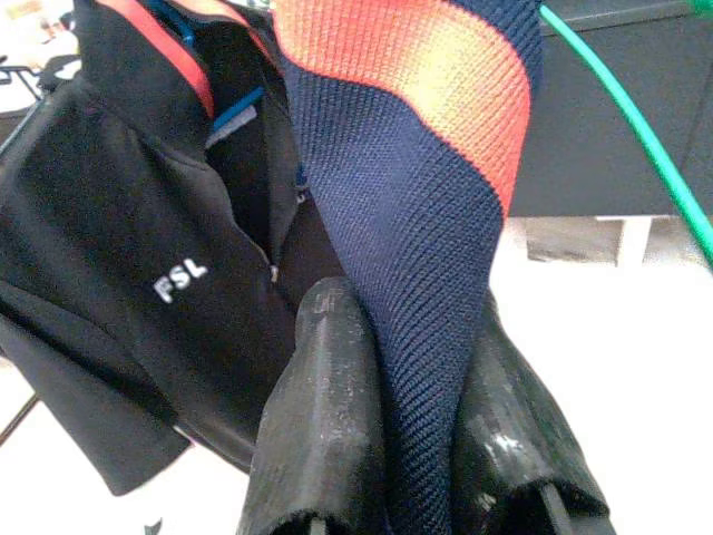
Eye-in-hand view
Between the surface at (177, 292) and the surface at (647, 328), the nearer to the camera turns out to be the surface at (177, 292).
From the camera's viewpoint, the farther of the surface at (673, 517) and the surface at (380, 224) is the surface at (673, 517).
